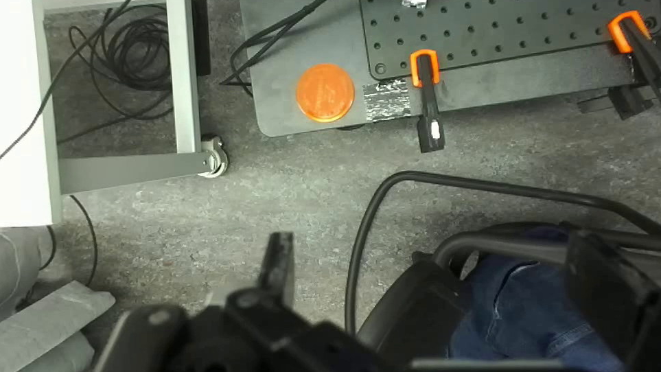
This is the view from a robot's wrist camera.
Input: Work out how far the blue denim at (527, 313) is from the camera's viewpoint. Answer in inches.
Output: 28.0 inches
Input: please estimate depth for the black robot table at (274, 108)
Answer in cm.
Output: 63.0 centimeters
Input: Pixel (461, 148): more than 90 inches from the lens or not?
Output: no
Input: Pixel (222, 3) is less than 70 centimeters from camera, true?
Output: no
